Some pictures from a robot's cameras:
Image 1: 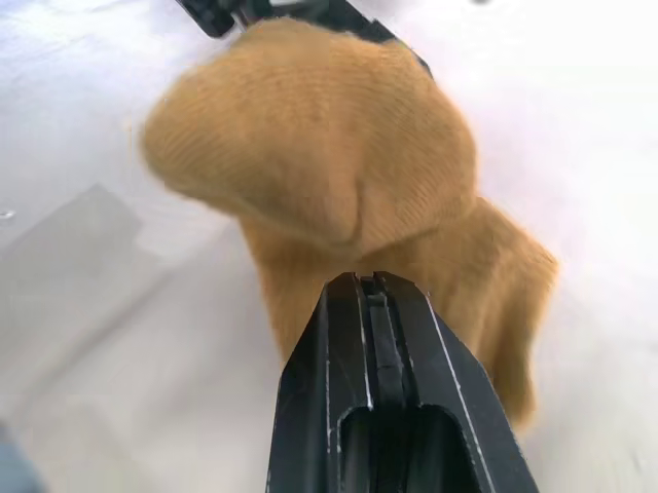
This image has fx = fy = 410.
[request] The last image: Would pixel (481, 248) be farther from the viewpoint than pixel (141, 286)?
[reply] No
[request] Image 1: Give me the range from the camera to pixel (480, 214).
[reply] ~10.0 cm
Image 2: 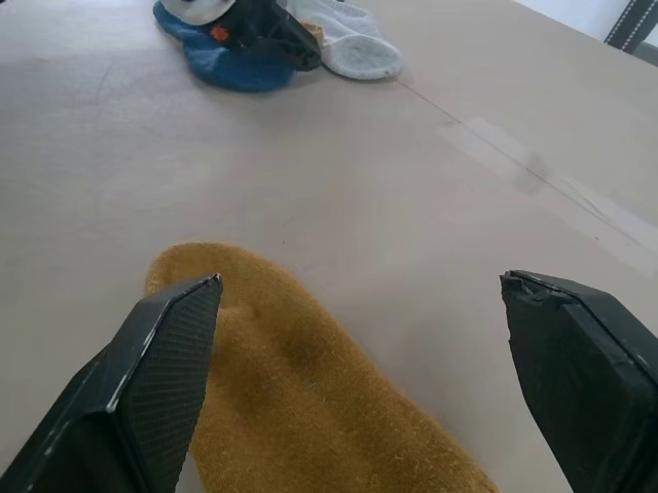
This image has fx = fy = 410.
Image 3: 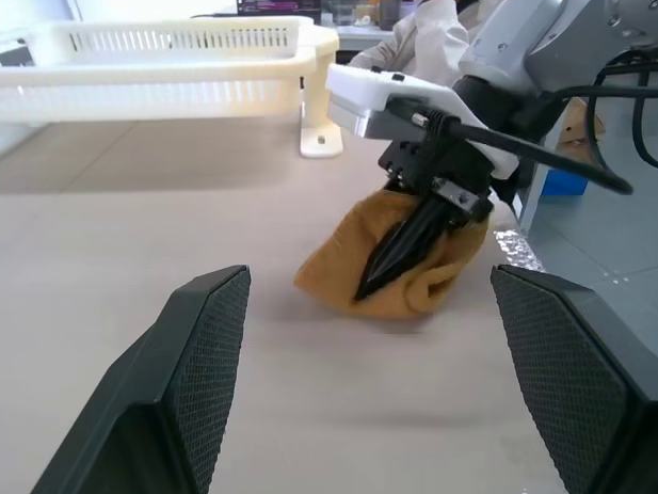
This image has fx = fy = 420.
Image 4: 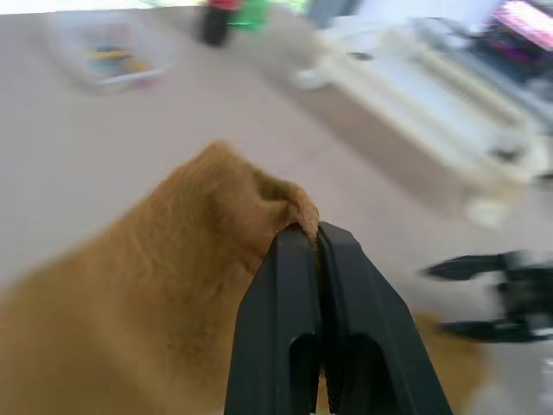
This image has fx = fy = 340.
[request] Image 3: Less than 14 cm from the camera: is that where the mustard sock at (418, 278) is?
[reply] No
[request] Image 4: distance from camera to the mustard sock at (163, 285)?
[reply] ~10.9 cm
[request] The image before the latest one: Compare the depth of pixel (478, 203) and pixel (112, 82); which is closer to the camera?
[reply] Pixel (478, 203)
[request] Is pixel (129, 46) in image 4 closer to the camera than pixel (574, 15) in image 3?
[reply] No
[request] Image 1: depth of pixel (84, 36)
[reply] ~21.0 cm
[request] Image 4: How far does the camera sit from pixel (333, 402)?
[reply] ~6.7 cm
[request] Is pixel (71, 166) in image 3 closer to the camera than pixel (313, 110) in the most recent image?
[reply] Yes
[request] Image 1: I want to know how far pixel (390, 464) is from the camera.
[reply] ~6.1 cm
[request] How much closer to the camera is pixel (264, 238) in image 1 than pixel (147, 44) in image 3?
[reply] 42.9 cm
